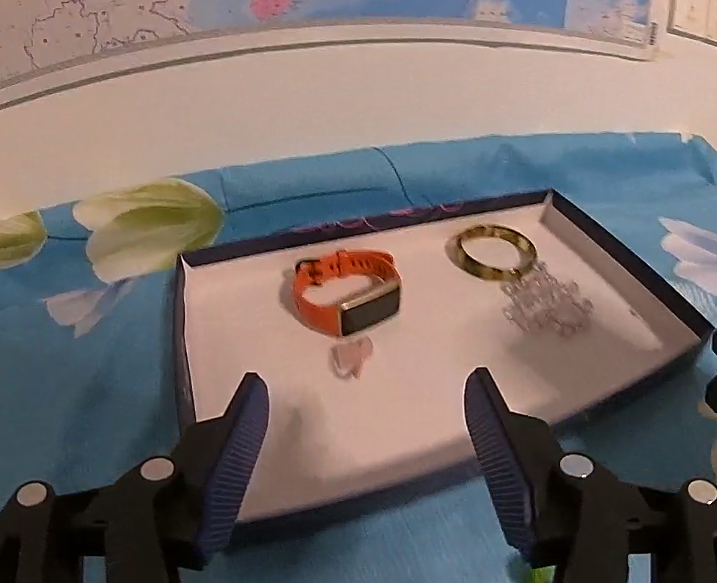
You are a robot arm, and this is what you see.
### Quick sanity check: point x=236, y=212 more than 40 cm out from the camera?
No

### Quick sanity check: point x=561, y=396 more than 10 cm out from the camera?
Yes

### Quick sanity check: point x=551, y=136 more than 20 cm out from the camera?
Yes

